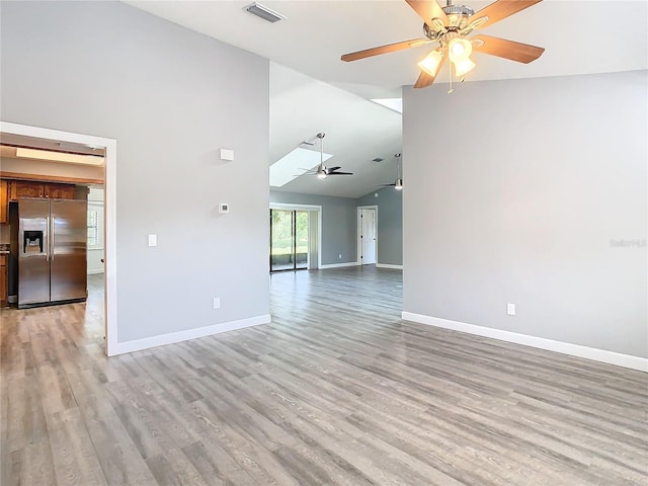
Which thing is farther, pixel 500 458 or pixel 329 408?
pixel 329 408

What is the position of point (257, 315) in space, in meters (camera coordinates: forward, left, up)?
(4.72, 0.88, -0.96)

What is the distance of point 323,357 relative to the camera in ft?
11.6

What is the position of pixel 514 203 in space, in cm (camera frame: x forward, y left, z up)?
(401, -214, 45)

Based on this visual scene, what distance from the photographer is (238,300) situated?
4535mm

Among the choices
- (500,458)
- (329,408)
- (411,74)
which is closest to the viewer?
(500,458)

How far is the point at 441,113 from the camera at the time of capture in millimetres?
4539

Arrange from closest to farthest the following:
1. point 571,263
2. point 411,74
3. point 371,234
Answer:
point 571,263 < point 411,74 < point 371,234

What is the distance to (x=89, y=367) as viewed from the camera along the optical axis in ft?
10.8

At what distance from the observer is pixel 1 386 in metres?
2.88

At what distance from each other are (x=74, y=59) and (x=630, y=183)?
5.27m

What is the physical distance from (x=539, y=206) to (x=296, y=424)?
131 inches

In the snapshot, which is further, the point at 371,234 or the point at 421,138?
the point at 371,234

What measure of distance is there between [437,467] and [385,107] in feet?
21.2

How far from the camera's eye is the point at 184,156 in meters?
3.99

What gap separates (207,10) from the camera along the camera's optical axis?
3.43 metres

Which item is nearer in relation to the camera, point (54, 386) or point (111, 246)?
point (54, 386)

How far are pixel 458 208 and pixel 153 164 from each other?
140 inches

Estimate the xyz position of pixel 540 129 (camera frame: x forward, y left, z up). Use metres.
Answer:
(3.82, -2.31, 1.22)

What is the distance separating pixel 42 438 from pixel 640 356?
4.78 metres

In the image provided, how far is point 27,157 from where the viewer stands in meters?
5.89

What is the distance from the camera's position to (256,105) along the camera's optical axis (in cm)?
460

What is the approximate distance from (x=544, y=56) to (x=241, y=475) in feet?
13.6
